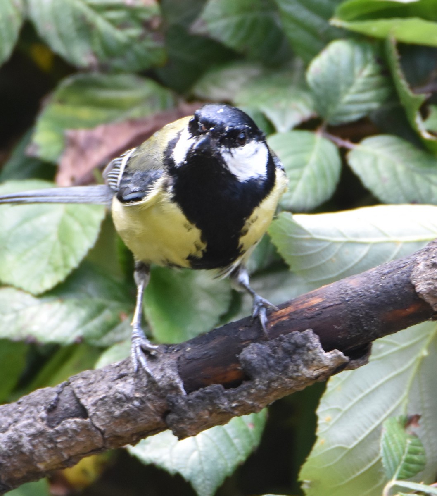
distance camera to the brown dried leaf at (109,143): 0.287 m.
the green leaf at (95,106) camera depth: 0.304 m.
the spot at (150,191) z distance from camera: 0.222 m.
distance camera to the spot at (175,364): 0.201 m.
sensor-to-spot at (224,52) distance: 0.311 m.
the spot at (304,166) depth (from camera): 0.253 m.
